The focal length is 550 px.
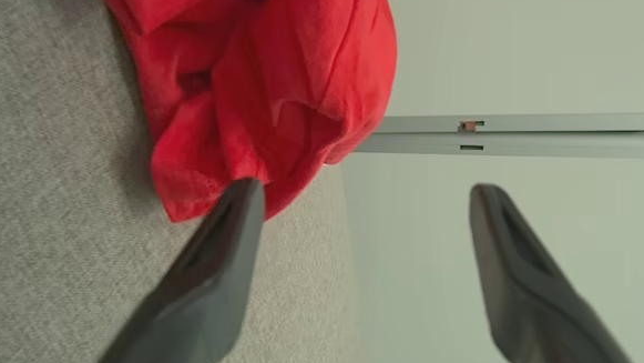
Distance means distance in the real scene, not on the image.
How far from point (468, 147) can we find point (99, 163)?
24.86 inches

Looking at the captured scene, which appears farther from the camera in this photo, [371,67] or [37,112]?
[371,67]

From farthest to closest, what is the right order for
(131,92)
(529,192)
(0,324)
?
(529,192) > (131,92) > (0,324)

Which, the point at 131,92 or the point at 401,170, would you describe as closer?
the point at 131,92

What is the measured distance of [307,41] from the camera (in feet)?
0.497

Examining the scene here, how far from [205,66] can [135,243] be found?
0.058 m

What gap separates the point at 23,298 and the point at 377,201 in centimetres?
71.4

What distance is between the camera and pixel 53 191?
134 millimetres

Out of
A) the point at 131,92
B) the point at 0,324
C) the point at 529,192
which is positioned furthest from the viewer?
the point at 529,192

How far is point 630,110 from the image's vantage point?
62.2 cm

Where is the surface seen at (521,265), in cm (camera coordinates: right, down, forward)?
(3.3, 1.4, 8.7)

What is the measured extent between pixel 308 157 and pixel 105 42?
0.067m

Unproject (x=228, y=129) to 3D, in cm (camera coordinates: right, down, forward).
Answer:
(-2.8, -1.6, 16.6)

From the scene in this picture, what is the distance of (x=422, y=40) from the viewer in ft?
2.148

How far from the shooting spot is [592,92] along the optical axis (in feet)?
2.047

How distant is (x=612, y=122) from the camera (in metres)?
0.638

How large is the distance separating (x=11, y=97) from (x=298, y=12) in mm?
75

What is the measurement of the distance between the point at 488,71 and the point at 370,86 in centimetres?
54.2

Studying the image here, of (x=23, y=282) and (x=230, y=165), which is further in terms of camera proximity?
(x=230, y=165)

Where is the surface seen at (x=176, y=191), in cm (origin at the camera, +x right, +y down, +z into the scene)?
(-4.2, 0.3, 16.1)

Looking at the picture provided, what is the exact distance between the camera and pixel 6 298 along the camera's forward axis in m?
0.124

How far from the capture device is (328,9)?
0.148 meters

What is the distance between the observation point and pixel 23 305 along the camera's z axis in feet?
0.421
